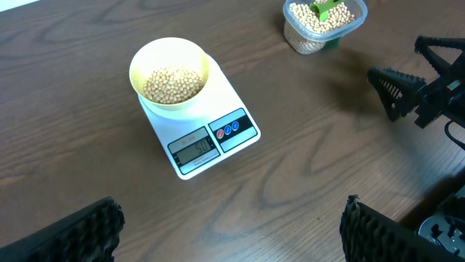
Looking at the pale yellow bowl at <173, 52>, how wide is it? Answer in meters. Number only. Answer: 0.115
How far apart, point to point, are the white scale at <204, 133> and the display at <199, 148>? Answer in meters. Number only. Answer: 0.025
Find the distance between the display at <199, 148> and the camera. Answer in meters. Number only. Answer: 0.372
